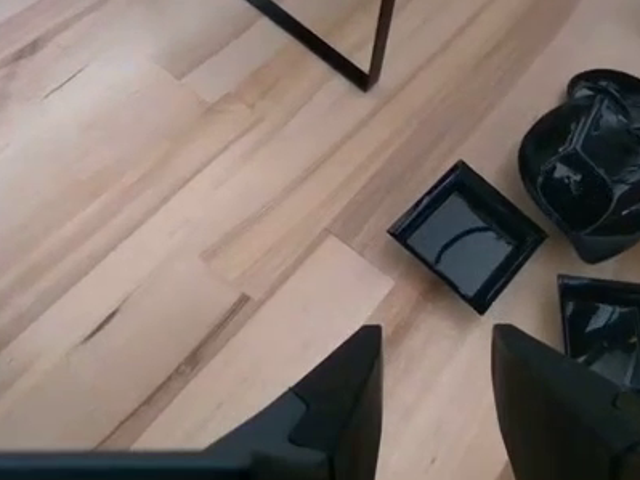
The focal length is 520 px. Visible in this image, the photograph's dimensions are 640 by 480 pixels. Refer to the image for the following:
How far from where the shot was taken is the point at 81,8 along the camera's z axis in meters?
0.314

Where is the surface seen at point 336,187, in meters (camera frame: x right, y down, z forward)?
(0.009, -0.028, 0.280)

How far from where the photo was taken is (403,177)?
0.936ft

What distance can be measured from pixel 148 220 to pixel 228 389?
0.299 feet

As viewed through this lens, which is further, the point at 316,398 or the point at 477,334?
the point at 477,334

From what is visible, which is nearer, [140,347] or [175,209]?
[140,347]

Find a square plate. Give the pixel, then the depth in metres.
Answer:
(465, 236), 0.264 metres

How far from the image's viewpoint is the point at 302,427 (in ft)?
0.211

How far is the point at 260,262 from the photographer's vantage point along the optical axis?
0.851 ft

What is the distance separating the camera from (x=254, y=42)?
314mm

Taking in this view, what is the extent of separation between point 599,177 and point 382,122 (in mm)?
124

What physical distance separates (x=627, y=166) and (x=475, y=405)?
0.521ft

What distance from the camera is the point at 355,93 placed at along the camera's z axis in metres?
0.306

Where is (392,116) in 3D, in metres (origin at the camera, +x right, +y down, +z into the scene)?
(0.042, -0.071, 0.301)

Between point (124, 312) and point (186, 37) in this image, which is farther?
point (186, 37)

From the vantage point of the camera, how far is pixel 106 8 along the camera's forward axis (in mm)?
315

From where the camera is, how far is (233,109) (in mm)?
294

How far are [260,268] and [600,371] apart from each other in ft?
0.574
